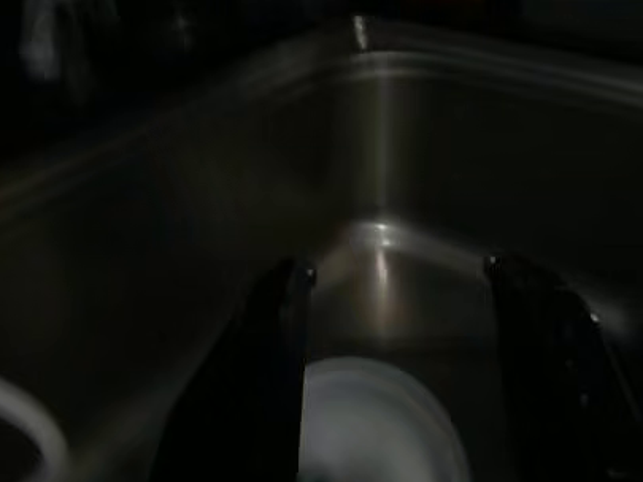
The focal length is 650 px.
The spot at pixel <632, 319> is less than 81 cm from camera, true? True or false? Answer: True.
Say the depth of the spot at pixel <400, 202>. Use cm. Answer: Close to 58.6 cm.
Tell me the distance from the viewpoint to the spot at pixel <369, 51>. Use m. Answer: It's about 0.545 m away.
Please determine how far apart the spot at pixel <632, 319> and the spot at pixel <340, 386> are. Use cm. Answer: 25.1 cm or so.
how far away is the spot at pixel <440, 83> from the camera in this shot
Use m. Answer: Its depth is about 0.529 m.
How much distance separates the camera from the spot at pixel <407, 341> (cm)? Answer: It's roughly 52.2 cm from the lens.
